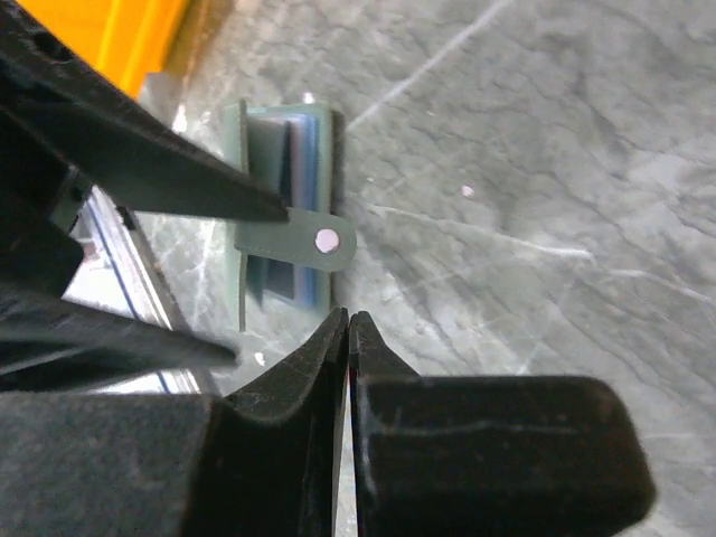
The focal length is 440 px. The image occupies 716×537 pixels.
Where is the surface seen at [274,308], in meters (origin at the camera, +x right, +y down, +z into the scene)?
(-0.054, 0.025, 0.258)

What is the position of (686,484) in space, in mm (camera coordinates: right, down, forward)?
(90, 62, 122)

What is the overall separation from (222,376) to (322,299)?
15.1 centimetres

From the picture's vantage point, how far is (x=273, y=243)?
16.0 cm

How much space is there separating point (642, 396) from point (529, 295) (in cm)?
4.3

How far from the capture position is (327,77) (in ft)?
0.652

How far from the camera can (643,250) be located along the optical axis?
0.397ft

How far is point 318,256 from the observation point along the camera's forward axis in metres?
0.149

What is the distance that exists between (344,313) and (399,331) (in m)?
0.053

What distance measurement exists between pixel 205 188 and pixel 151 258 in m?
0.286

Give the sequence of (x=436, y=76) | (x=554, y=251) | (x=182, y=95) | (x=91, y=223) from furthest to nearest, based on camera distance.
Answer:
(x=91, y=223) → (x=182, y=95) → (x=436, y=76) → (x=554, y=251)

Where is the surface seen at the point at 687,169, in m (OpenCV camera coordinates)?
(0.082, -0.025, 0.111)

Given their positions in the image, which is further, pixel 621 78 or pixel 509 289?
pixel 509 289

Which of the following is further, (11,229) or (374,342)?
(11,229)

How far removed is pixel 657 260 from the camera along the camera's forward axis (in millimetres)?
119

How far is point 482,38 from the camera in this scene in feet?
0.475

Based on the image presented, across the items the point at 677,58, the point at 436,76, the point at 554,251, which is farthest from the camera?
the point at 436,76

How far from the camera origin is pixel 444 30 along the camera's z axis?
15.4 cm

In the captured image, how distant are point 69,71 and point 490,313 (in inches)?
6.12

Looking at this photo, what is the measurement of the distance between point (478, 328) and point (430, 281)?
26 mm

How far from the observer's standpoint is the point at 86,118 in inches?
5.50

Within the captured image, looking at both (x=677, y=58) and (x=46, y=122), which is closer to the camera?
(x=677, y=58)

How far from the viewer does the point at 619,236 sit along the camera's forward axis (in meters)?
0.125
